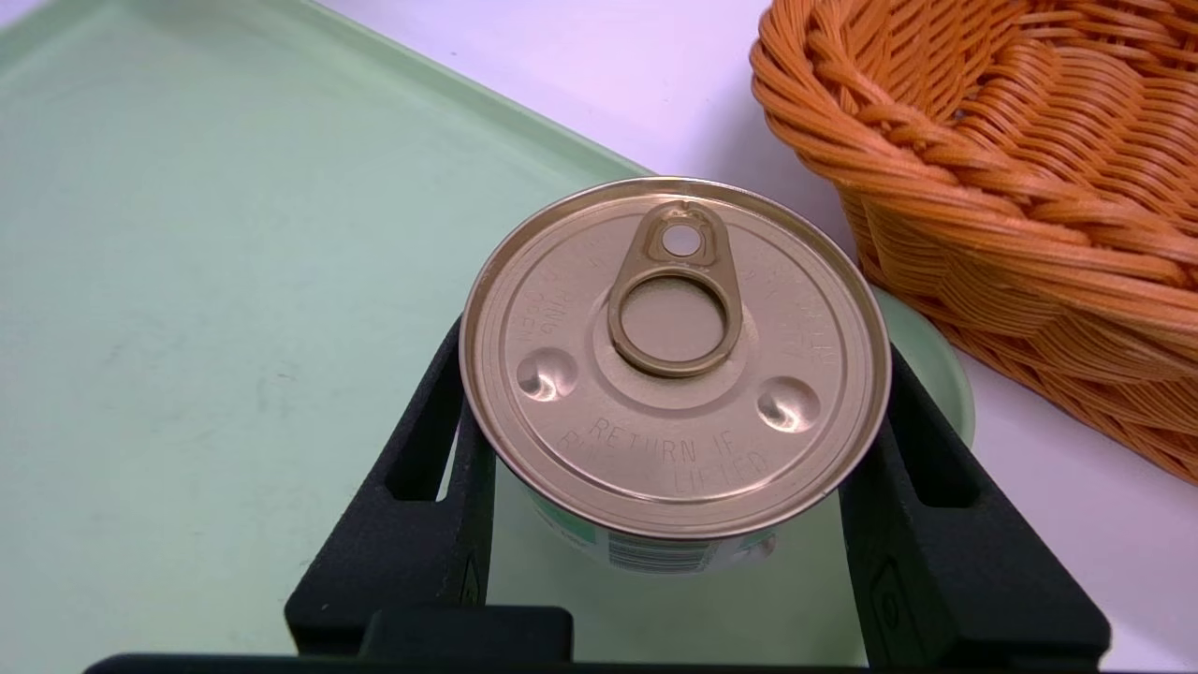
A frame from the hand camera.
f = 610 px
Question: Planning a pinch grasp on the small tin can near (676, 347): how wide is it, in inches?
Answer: 2.6 in

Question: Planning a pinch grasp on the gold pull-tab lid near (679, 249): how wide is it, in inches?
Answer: 0.8 in

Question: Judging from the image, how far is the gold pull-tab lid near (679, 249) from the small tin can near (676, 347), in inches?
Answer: 0.7 in

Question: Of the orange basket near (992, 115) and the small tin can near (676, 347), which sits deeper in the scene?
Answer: the orange basket

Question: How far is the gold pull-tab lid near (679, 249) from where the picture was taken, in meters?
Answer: 0.103 m

